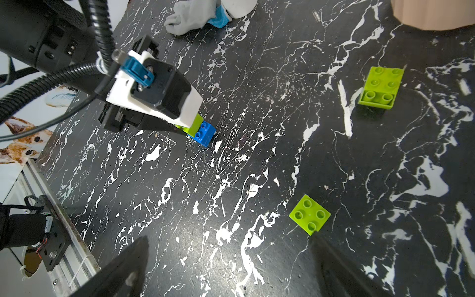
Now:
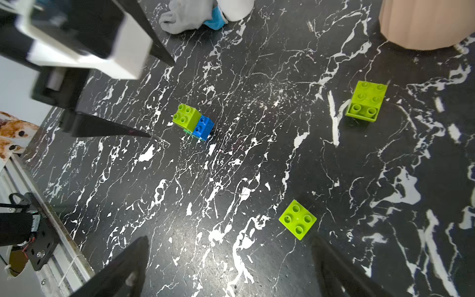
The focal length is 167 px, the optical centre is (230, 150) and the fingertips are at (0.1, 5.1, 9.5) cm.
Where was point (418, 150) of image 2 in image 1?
[442, 137]
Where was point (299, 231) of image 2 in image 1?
[312, 227]
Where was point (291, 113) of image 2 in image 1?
[299, 106]
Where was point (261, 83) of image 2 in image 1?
[267, 77]
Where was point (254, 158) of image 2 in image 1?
[262, 153]
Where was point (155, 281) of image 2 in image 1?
[162, 281]
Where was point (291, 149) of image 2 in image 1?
[301, 142]
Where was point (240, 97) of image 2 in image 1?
[245, 92]
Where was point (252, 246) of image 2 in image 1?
[262, 245]
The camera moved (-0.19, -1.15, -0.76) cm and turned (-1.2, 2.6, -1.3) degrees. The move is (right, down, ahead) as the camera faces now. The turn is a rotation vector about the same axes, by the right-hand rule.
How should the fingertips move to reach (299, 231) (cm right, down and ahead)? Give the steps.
In image 1: (312, 227)
Lens distortion: small
With the camera's turn undone = (312, 227) rotated by (1.2, -2.6, 1.3) degrees = (300, 223)
Parallax in y = 223 - 231 = -8 px, too small to triangulate
Depth ≈ 19.8 cm
Right of the camera ≈ 8.2 cm
Down from the camera ≈ 9.0 cm
From the fingertips = (right, down, depth) - fingertips = (8.2, 9.0, 19.8) - (0.1, 5.1, 9.5) = (8.1, 3.9, 10.3) cm
Between the fingers? no
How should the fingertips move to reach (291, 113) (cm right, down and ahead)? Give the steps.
In image 1: (299, 106)
Lens distortion: small
With the camera's turn undone = (299, 106) rotated by (1.2, -2.6, 1.3) degrees = (292, 105)
Parallax in y = 105 - 113 = -8 px, too small to triangulate
Depth ≈ 26.2 cm
Right of the camera ≈ 9.5 cm
Down from the camera ≈ -5.3 cm
From the fingertips = (right, down, depth) - fingertips = (9.5, -5.3, 26.2) - (0.1, 5.1, 9.5) = (9.4, -10.4, 16.7) cm
Between the fingers? no
